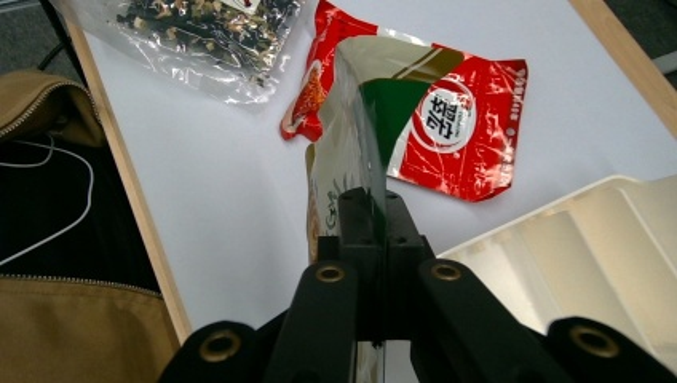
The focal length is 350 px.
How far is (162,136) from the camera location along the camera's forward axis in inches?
11.73

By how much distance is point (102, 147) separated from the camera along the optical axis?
1.161 feet

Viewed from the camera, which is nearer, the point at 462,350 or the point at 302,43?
the point at 462,350

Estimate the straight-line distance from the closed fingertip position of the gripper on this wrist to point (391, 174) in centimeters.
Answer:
20.3

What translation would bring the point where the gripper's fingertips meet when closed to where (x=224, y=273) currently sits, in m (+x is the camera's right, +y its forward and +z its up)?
(-0.098, 0.159, -0.058)

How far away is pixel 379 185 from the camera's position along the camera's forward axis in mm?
87

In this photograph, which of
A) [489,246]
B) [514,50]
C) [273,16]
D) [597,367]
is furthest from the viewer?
[514,50]

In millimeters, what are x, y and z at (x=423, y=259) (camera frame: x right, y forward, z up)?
(19, 78, -15)

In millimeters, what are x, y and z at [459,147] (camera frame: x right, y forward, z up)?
(112, 322, 41)

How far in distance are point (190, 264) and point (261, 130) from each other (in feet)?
0.418

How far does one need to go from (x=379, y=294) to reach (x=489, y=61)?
34.7 cm

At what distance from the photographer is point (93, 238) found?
29.7 centimetres

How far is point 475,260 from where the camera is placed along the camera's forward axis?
0.295m

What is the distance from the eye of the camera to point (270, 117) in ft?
1.035

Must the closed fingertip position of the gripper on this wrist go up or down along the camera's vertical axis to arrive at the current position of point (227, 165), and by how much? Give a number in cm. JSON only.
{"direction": "up", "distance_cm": 2.9}

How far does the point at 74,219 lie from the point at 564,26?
1.780 feet

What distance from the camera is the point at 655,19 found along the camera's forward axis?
137.7 cm

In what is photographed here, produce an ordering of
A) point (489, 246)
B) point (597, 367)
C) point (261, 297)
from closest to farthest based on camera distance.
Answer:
point (597, 367) → point (261, 297) → point (489, 246)

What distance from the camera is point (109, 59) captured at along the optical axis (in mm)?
317

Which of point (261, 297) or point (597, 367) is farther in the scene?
point (261, 297)

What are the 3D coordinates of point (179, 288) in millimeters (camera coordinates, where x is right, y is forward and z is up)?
(-121, 264, -74)

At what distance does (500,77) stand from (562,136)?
8.8 cm

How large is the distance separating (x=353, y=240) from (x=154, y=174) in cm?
26.0

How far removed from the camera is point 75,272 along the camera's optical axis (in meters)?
0.273

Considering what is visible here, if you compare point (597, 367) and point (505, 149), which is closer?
point (597, 367)

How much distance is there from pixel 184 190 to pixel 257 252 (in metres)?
0.080

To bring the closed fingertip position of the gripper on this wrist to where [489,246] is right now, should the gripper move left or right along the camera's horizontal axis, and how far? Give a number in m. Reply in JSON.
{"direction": "right", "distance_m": 0.122}
